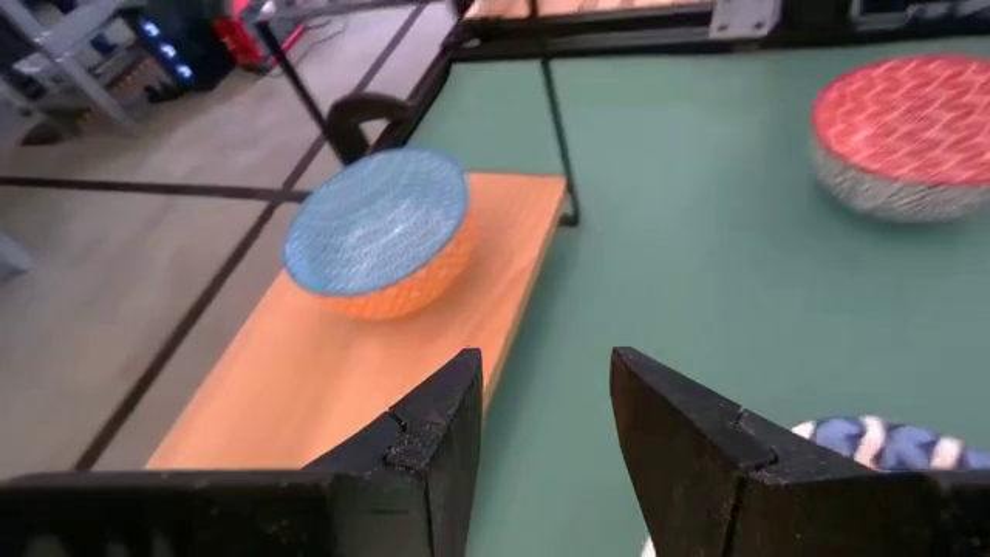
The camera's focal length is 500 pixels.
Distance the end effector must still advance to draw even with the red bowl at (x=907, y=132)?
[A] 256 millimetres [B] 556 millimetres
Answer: A
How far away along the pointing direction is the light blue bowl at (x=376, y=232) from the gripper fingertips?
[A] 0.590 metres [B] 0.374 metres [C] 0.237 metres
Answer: C
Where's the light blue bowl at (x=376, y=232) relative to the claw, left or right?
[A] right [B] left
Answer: B
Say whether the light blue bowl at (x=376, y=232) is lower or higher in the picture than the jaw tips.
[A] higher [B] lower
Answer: A
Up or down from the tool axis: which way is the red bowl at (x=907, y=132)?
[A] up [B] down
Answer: A
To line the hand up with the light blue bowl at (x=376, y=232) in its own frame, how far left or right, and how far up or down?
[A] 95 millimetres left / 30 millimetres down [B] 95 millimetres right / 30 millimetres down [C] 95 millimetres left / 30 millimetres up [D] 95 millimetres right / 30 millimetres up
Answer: A
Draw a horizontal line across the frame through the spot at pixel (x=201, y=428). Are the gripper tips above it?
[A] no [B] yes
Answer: B
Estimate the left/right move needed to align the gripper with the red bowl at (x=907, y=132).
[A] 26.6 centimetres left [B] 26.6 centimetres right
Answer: B
